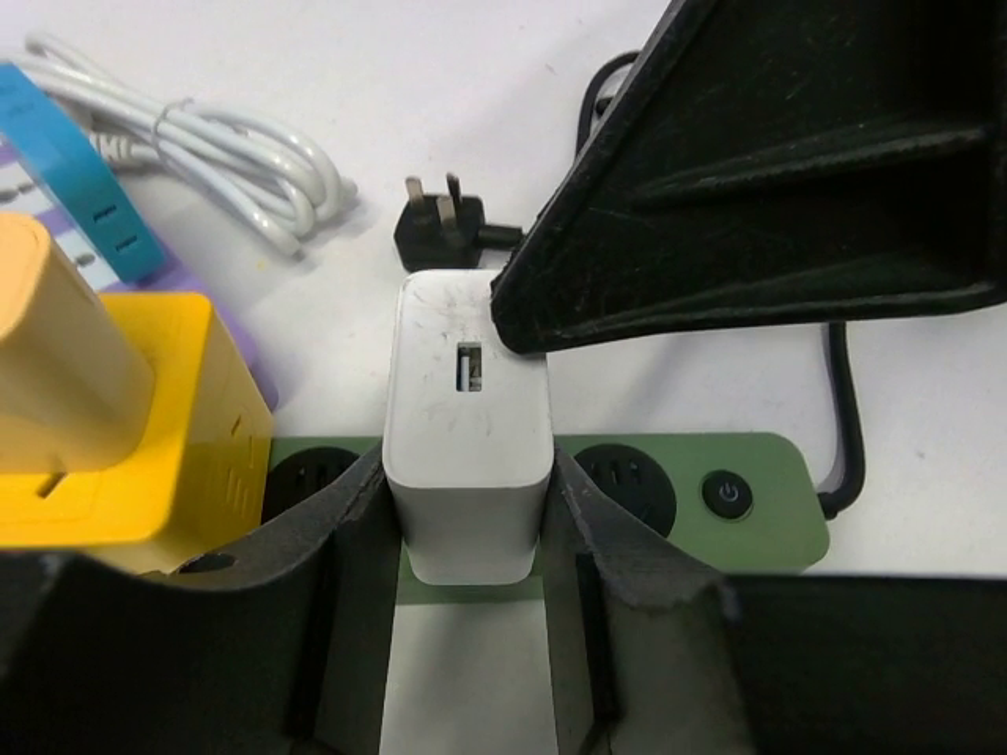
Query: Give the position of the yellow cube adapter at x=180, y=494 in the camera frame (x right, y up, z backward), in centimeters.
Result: (-6.3, -2.2, -12.0)
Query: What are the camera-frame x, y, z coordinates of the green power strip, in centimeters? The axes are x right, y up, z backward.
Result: (8.6, -4.7, -18.7)
